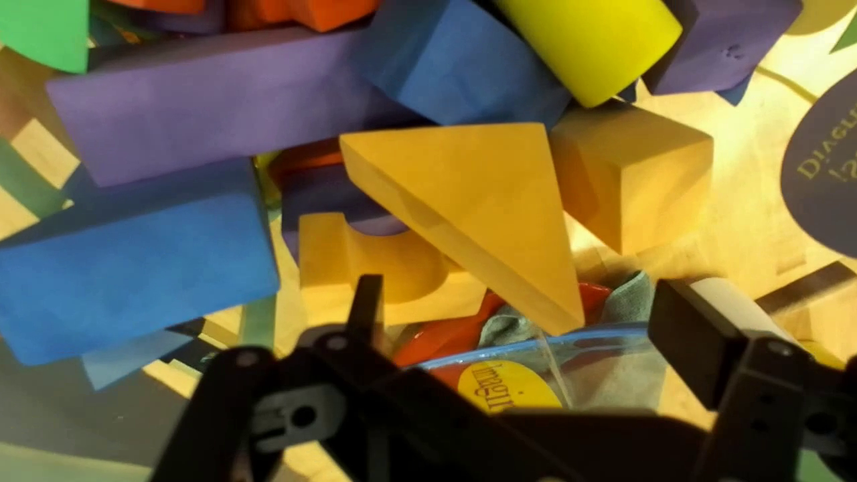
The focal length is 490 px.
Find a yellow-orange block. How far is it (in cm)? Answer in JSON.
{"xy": [632, 158], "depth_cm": 16.4}
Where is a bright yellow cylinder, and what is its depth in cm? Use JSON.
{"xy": [599, 39], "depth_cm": 15.2}
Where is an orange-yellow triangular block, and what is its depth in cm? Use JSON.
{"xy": [462, 178], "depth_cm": 16.4}
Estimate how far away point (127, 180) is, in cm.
17.5
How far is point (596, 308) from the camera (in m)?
0.387
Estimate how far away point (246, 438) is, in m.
0.086
